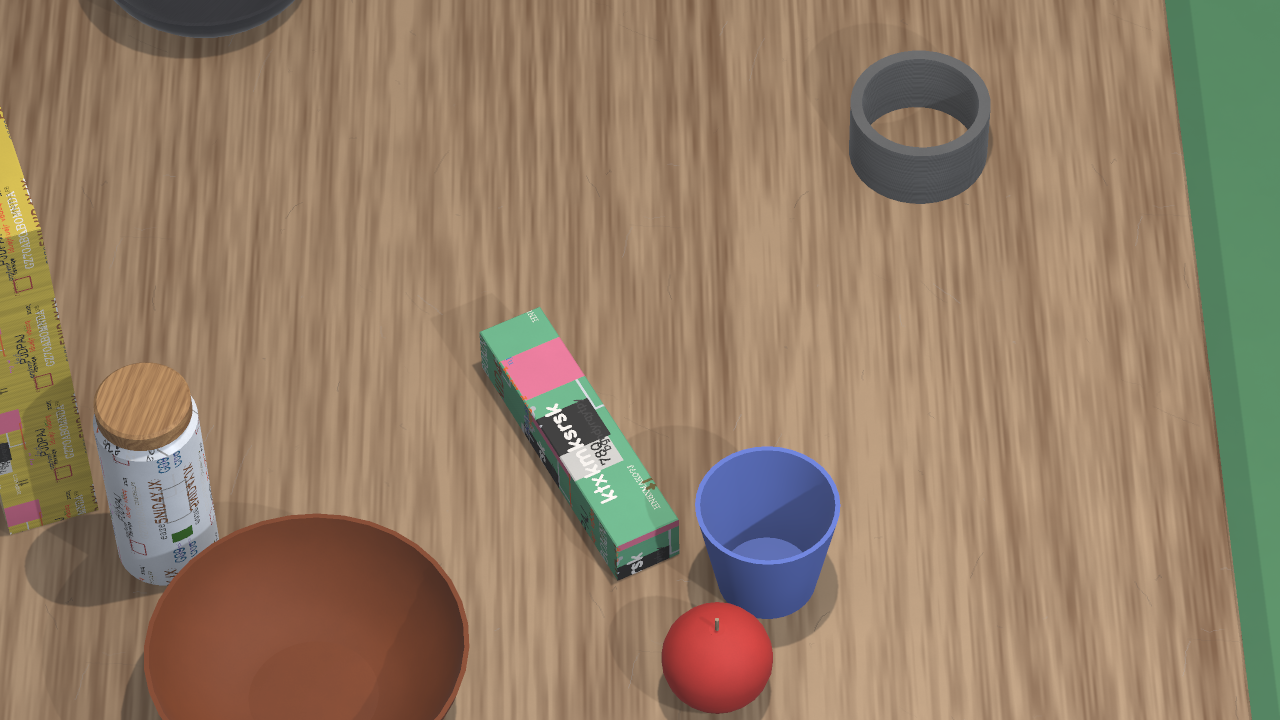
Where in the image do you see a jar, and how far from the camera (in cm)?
(153,470), 247.6 cm

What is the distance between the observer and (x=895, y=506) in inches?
102.50

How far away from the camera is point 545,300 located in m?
2.707

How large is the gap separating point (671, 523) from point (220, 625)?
0.279 meters

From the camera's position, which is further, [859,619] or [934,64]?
[934,64]

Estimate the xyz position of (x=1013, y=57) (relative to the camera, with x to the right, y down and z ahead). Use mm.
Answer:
(250, -203, 2827)

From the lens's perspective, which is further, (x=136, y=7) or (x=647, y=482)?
(x=136, y=7)

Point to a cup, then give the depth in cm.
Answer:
(767, 527), 258.0 cm

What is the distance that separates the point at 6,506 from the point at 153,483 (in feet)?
0.451

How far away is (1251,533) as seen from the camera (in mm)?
3473

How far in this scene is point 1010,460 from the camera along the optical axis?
2623mm

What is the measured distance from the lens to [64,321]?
8.870 ft

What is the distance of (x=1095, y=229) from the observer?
273.5cm

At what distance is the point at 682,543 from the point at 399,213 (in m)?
0.322

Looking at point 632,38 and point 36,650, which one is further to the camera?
point 632,38

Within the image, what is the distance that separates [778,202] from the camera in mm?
2754

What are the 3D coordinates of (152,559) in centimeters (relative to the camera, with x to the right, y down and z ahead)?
(-29.5, 12.1, 254.9)

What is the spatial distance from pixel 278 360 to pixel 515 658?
0.276m

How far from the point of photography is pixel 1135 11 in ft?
9.350
